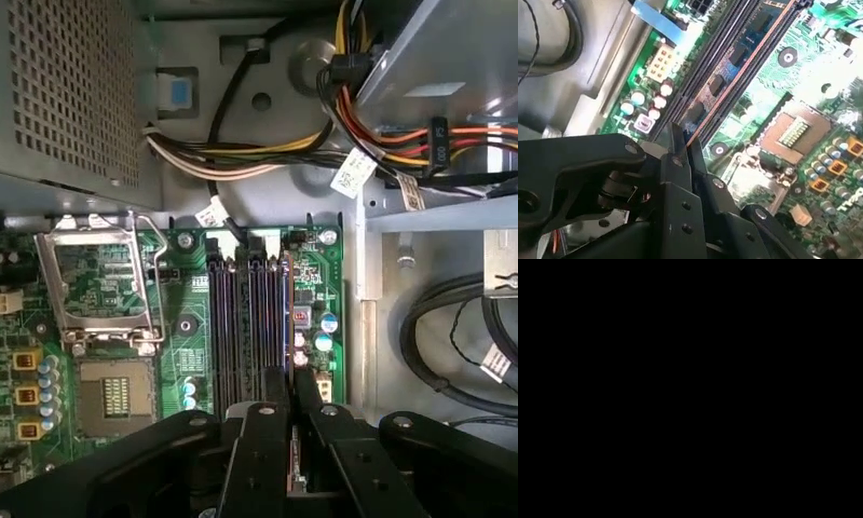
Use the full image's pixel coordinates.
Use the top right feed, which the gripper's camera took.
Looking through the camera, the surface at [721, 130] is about 0.22m away.
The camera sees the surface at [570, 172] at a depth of 0.08m.
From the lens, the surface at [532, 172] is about 0.07m away.
